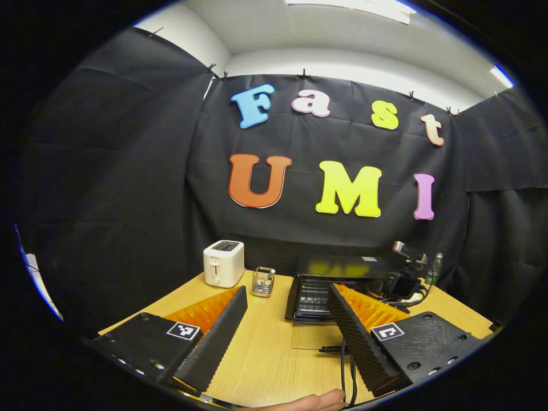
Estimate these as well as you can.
Query: From the camera's point of view, which is nearer: pixel (410, 122) or the lowered door located at (310, 299)?
Result: Closer: the lowered door located at (310, 299)
Query: How far back from the lens is pixel (307, 176)? Give it in cm.
Result: Depth: 82.9 centimeters.
Query: Which object, pixel (283, 198) or the white toaster located at (223, 263), has more distance to the camera?
Result: Pixel (283, 198), by depth.
Query: Measured from the camera, is pixel (172, 311) farther than pixel (228, 164)?
Result: no
Query: Length of the straight line joining the white toaster located at (223, 263) and the lowered door located at (310, 299)? Give it in cm.
Result: Straight line: 31.0 centimeters.
Query: Do you think pixel (436, 258) or pixel (185, 120) is closer to the camera?
Result: It's pixel (436, 258).
Query: need distance pixel (410, 122) to pixel (172, 311)
Give it in cm.
Result: Estimated: 144.7 centimeters.
